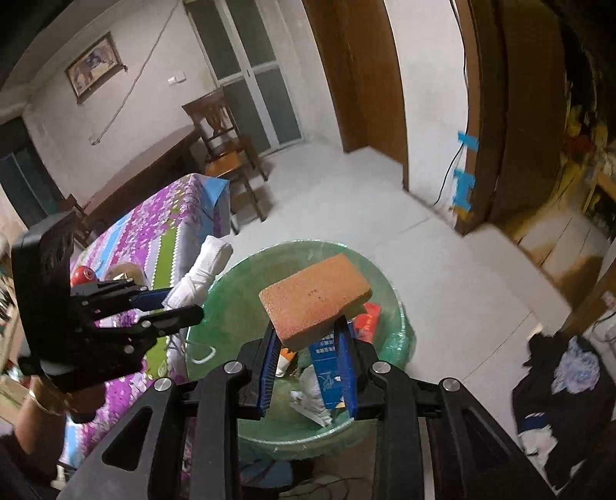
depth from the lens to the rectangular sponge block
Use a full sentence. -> The z-distance from the camera to the rectangular sponge block is 0.11 metres.
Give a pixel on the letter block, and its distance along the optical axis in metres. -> The camera can't see the letter block from here.
